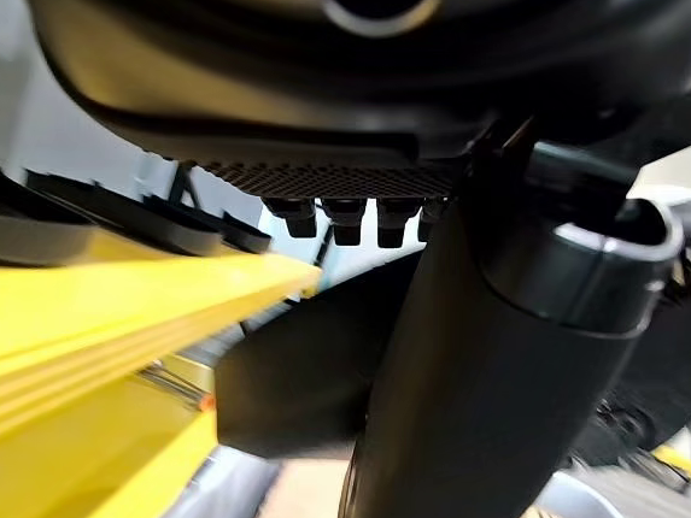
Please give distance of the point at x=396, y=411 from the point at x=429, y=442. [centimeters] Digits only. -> 0.8
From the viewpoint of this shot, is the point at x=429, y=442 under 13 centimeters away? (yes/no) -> yes
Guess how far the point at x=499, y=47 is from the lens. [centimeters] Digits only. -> 4.1
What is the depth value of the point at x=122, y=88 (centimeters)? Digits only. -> 5.2
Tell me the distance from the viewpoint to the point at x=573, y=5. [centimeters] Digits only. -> 3.6
